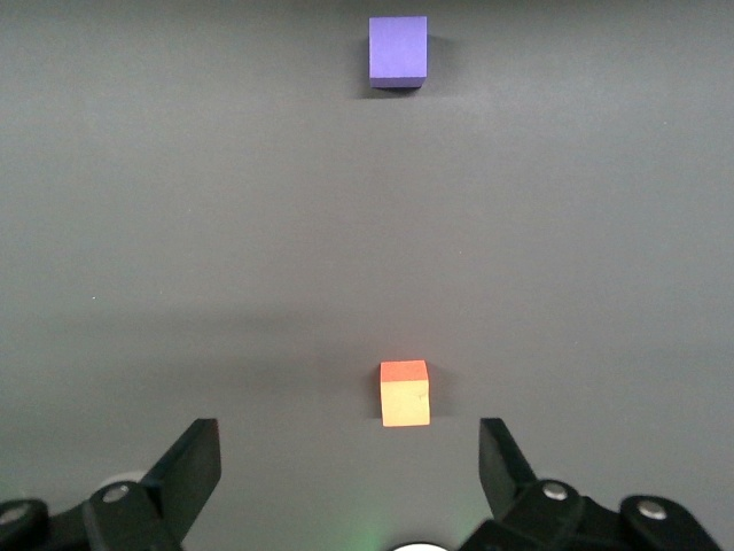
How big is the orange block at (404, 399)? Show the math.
Real span ≈ 8.1 cm
Edges: (403, 362), (406, 425)
Span in pixels = √((406 - 403)² + (425 - 362)²) = 63 px
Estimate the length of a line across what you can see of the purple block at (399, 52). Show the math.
Real span ≈ 6.1 cm
Edges: (369, 52), (427, 52)
Span in pixels = 427 - 369 = 58 px
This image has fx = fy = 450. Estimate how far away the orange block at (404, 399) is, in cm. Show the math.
Depth = focal length × real span / span in pixels = 450 × 8.1 / 63 = 57.9 cm
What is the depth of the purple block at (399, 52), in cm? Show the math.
Depth = focal length × real span / span in pixels = 450 × 6.1 / 58 = 47.3 cm
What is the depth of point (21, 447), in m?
0.66
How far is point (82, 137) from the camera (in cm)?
55.6
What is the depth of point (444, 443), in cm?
63.7
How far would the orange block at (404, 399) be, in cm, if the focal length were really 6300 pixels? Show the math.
Depth = focal length × real span / span in pixels = 6300 × 8.1 / 63 = 810.0 cm
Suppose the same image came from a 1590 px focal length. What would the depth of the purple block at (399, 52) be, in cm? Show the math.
Depth = focal length × real span / span in pixels = 1590 × 6.1 / 58 = 167.2 cm
